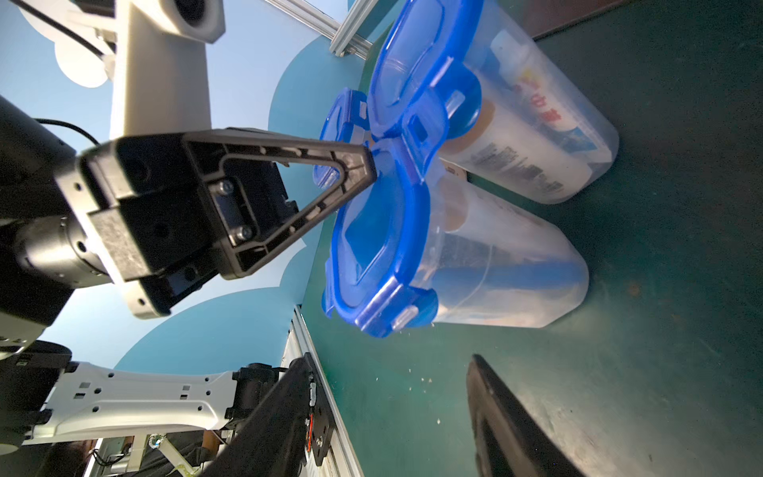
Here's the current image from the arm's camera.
Q1. How long is a straight line from the fingertips to the lid located at (382,221)?
A1. 0.056 m

